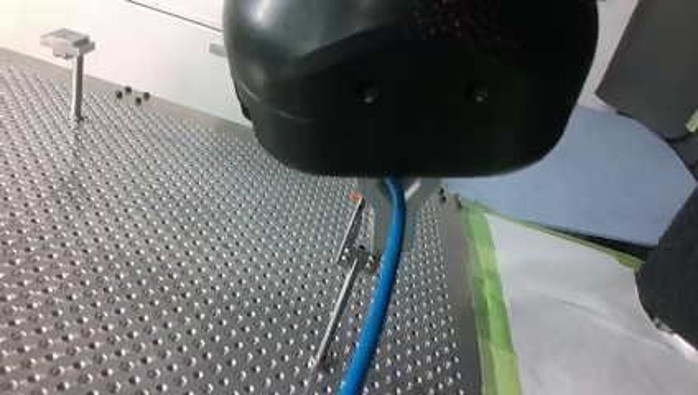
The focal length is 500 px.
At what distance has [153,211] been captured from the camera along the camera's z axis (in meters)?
0.545

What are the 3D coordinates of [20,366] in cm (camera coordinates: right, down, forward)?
(-23.0, 10.6, 34.5)

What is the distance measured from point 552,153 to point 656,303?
1.287ft

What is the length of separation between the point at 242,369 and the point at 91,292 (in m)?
0.146

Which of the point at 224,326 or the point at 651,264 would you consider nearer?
the point at 224,326

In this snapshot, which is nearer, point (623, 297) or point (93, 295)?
point (93, 295)

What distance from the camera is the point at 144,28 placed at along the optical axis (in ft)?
3.895

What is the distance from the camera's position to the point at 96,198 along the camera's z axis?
1.751 ft

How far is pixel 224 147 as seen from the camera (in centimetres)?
73.4

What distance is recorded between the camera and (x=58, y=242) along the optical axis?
1.506ft

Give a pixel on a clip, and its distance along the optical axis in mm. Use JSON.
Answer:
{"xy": [359, 255], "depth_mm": 376}

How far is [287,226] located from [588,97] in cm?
112.7

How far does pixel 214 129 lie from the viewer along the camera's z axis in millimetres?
776

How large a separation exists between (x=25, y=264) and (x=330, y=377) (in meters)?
0.275

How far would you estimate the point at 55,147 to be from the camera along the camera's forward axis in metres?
0.593

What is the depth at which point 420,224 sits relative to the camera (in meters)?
0.712

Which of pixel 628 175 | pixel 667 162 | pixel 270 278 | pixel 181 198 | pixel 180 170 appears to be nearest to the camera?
pixel 270 278

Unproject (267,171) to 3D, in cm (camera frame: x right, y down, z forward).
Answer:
(-12.3, -5.8, 70.6)
